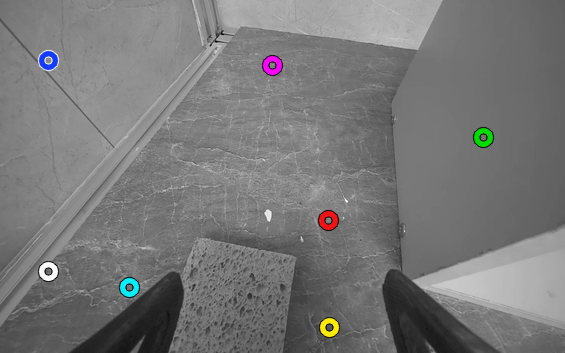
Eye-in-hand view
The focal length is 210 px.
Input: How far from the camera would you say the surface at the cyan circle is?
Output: 0.151 m
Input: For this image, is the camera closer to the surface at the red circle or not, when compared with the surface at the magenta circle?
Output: Yes
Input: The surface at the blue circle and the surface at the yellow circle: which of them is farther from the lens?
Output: The surface at the blue circle
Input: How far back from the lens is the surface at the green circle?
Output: 0.105 m
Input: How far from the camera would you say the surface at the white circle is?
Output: 0.156 m
